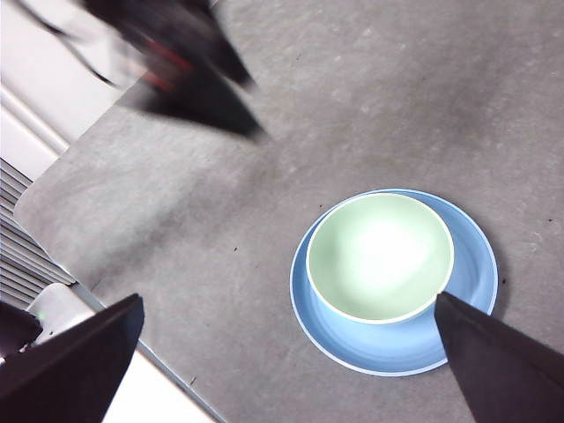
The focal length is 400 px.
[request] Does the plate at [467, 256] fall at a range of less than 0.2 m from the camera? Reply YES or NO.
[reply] NO
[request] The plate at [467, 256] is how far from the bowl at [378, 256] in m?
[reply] ~0.087 m
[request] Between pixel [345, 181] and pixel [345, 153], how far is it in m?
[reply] ~0.048 m
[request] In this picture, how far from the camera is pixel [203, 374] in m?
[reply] ~0.426 m
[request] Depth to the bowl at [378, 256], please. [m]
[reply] ~0.428 m
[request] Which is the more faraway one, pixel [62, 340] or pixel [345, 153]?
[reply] pixel [345, 153]
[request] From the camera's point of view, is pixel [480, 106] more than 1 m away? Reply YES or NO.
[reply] NO
